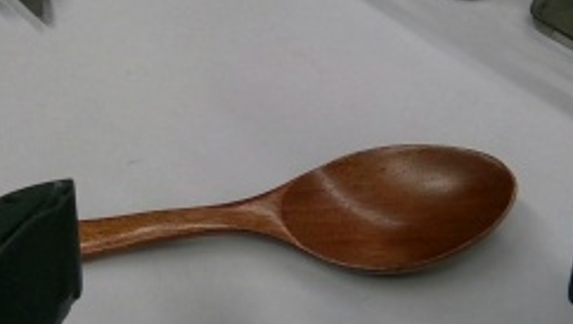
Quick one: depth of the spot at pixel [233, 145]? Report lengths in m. 0.181 m.
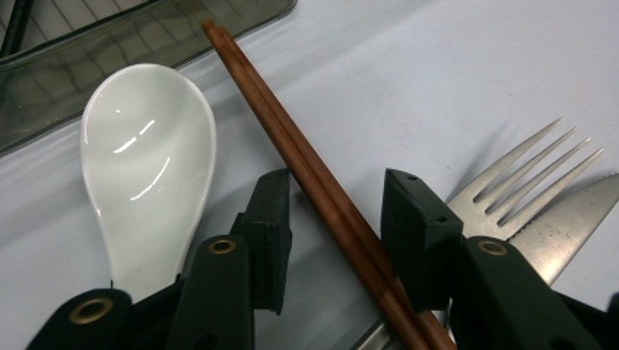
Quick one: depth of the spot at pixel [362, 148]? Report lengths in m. 0.123 m.
